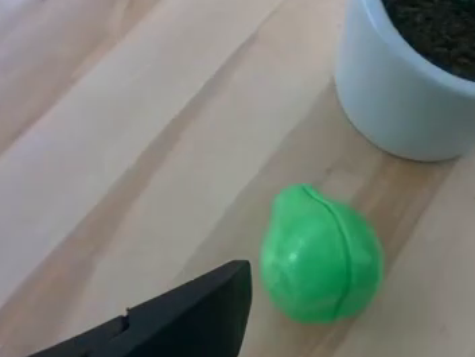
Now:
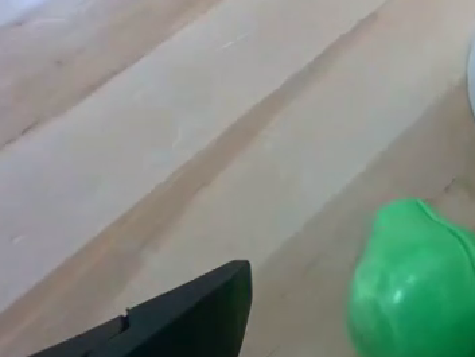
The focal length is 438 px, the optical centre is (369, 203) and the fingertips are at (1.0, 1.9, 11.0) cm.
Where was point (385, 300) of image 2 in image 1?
[283, 260]
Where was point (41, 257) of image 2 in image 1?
[8, 277]
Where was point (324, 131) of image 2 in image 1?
[227, 138]
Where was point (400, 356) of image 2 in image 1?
[299, 297]
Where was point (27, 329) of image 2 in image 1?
[12, 332]
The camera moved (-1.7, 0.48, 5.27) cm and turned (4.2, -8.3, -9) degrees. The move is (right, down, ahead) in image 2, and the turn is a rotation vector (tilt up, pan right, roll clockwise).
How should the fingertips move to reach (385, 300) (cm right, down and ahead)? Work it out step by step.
In image 1: (283, 260)
Lens distortion: small
Without the rotation = (283, 260) rotated by (-4.2, 8.3, 9) degrees = (336, 282)
Parallax in x = 336 − 385 = -49 px
Pixels from centre = 336 − 369 = -33 px
Depth = (focal length × move right − pixels from centre × move ahead) ÷ parallax = (438 × (-1.7) − (-33) × 5.27) ÷ (-49) = (-744.6 − (-173.91)) ÷ (-49) = -570.69 ÷ (-49) = 11.6 cm
Right of the camera = (x − centre x) × depth ÷ focal length = (385 − 369) × 11.6 ÷ 438 = 0.4 cm
Down from the camera = (y − centre y) × depth ÷ focal length = (300 − 203) × 11.6 ÷ 438 = 2.6 cm
Offset = (right, down, depth) − fingertips = (0.4, 2.6, 11.6) − (1.0, 1.9, 11.0) = (-0.6, 0.7, 0.6) cm
If I closed now, would that point be between the fingertips? yes
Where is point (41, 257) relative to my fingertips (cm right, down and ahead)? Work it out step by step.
In image 1: (8, 277)
Lens distortion: small
Without the rotation = (8, 277) rotated by (-4.2, 8.3, 9) degrees = (92, 253)
Parallax in x = 92 − 41 = 51 px
Pixels from centre = 92 − 369 = -277 px
Depth = (focal length × move right − pixels from centre × move ahead) ÷ parallax = (438 × (-1.7) − (-277) × 5.27) ÷ 51 = (-744.6 − (-1459.79)) ÷ 51 = 715.19 ÷ 51 = 14.0 cm
Right of the camera ≈ -10.7 cm
Down from the camera ≈ 1.8 cm
Offset = (right, down, depth) − fingertips = (-10.7, 1.8, 14.0) − (1.0, 1.9, 11.0) = (-11.7, -0.1, 3.0) cm
If I closed now, would that point be between the fingertips? no
